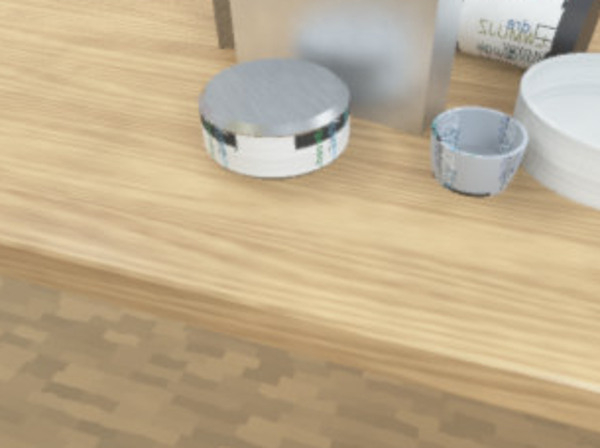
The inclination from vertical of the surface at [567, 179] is 2°.
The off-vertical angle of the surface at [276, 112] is 90°.
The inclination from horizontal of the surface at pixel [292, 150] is 90°.
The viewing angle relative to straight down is 48°.
